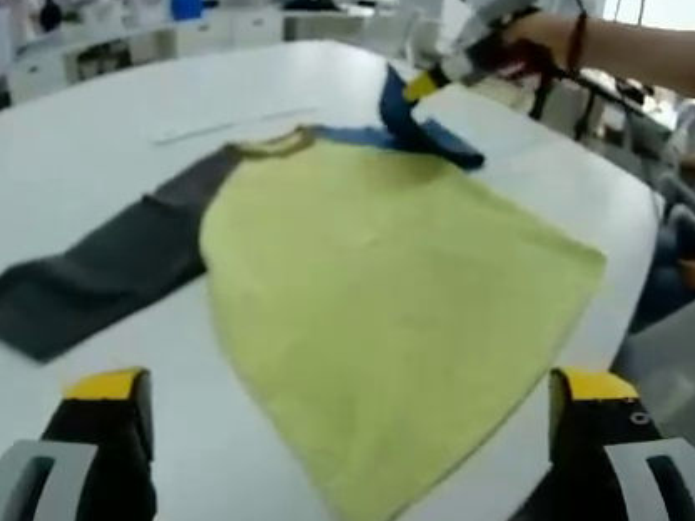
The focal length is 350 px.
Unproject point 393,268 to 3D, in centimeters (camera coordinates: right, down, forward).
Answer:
(4.0, 0.7, 30.6)

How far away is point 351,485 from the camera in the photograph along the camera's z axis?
0.176m

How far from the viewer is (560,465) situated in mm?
75

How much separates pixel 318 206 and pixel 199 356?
194mm

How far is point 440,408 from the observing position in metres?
0.215

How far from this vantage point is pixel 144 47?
10.352 ft

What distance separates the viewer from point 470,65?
0.942 ft

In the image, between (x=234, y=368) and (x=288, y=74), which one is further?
(x=288, y=74)

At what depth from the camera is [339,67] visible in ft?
2.672

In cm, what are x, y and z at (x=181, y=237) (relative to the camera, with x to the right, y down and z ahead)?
(-15.5, -1.8, 30.6)

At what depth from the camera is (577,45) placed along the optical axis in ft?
0.710

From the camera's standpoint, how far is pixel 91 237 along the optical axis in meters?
0.290

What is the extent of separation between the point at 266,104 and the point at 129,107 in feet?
0.933

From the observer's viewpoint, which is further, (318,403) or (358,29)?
(358,29)

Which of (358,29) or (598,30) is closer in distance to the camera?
(598,30)

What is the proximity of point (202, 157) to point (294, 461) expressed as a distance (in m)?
0.378

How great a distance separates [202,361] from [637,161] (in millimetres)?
2048
